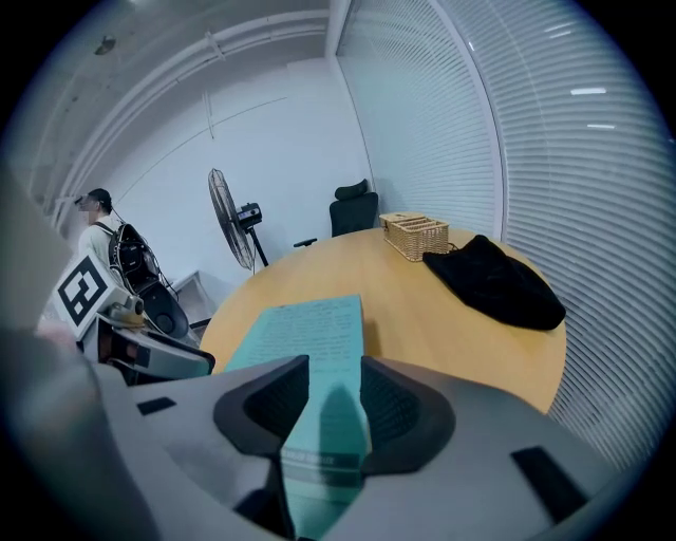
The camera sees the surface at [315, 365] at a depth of 0.15 m.
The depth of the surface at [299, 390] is 0.09 m.
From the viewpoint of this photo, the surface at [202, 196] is 1.24 m away.
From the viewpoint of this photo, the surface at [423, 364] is 0.17 m away.
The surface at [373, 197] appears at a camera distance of 1.23 m.
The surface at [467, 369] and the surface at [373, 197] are 1.33 m apart.
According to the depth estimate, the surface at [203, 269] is 1.52 m from the camera.
